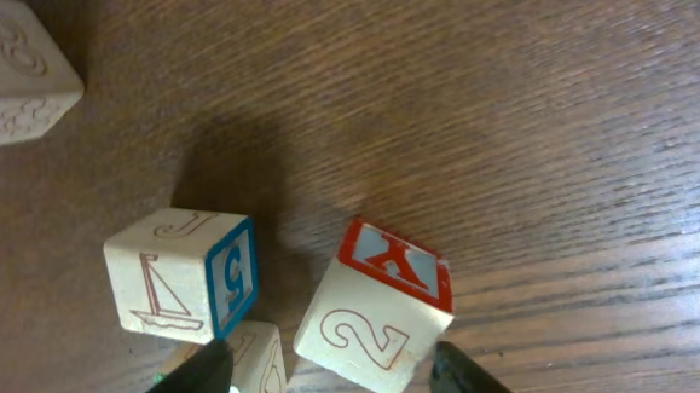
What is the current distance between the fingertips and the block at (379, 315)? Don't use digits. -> seventeen millimetres
